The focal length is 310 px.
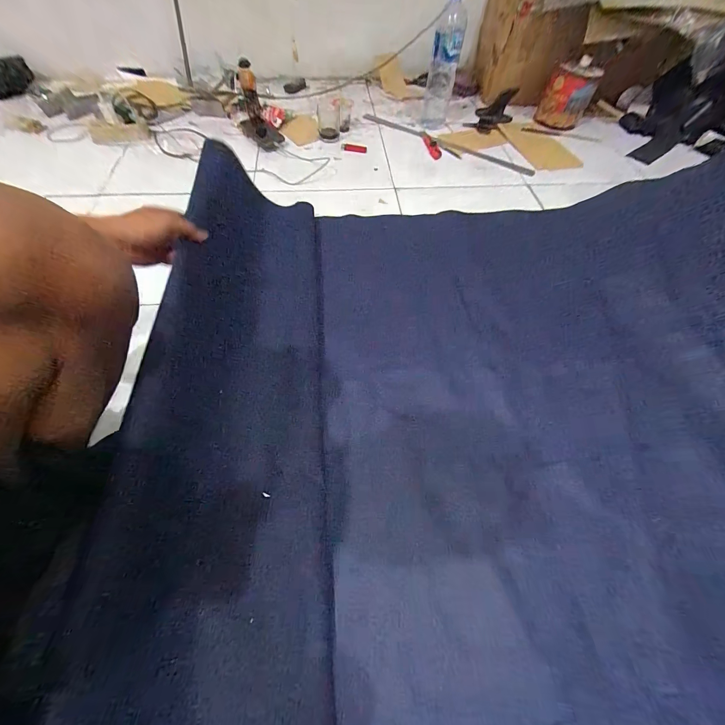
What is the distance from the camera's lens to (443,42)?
2.667 ft

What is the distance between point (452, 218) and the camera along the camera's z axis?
0.783 m

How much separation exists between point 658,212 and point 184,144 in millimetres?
1297

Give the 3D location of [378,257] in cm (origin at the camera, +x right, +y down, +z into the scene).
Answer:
(4.1, -26.2, 76.5)

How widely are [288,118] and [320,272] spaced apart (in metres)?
0.692

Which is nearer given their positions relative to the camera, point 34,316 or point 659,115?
point 34,316

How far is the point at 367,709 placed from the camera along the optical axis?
0.358 m

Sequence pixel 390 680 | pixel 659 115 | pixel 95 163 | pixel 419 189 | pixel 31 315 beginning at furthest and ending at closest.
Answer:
pixel 659 115, pixel 95 163, pixel 419 189, pixel 390 680, pixel 31 315

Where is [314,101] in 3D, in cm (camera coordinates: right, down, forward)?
(-17.0, -91.8, 108.1)

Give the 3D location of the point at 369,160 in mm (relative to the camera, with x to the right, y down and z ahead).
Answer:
(21, -628, 954)

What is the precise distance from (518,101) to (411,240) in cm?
83.4

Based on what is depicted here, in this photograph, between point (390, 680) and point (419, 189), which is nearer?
point (390, 680)

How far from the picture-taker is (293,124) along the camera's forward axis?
1041mm

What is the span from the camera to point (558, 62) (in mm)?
984

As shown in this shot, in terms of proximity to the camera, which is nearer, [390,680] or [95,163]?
[390,680]

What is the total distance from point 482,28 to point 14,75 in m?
1.762

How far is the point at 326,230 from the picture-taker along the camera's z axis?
0.780m

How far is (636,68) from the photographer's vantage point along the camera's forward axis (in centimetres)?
100.1

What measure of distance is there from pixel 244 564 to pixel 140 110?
4.683 feet

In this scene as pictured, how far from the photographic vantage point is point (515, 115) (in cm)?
115.2

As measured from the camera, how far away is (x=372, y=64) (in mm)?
1119

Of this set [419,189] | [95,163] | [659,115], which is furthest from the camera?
[659,115]

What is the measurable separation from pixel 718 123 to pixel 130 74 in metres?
2.192
